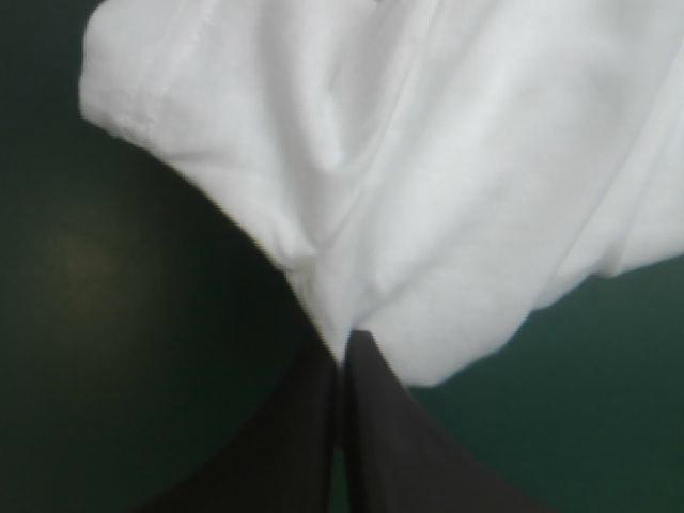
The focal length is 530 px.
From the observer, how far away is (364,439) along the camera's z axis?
7.5 centimetres

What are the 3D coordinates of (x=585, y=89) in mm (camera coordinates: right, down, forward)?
(73, -42, 158)

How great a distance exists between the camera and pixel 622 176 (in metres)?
0.16

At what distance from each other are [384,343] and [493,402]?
0.162ft

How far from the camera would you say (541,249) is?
0.518ft

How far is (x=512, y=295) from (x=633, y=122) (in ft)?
0.20

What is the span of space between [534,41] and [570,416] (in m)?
0.12

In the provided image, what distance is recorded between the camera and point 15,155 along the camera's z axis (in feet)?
0.52

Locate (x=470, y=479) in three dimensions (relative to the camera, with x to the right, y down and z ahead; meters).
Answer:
(0.016, 0.030, 0.065)

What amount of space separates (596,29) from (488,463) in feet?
0.46

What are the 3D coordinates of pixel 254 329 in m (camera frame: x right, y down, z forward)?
(-0.026, 0.031, 0.166)

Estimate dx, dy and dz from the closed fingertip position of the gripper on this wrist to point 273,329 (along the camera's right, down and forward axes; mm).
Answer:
(-22, 0, 46)

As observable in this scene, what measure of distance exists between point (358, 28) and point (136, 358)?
0.393ft

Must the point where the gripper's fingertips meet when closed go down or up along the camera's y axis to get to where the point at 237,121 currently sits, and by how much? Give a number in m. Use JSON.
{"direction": "up", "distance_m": 0.061}

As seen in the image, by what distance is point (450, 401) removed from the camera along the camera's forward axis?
171 mm

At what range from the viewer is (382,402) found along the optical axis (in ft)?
0.28

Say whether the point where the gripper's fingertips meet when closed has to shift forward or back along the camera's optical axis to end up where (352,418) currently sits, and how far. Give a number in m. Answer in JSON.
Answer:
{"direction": "back", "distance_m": 0.027}

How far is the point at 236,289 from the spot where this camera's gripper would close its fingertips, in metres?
0.06

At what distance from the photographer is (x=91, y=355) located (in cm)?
16.6

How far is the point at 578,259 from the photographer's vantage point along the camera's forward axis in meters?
0.16

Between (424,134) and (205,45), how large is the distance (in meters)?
0.07

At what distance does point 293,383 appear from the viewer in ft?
0.30
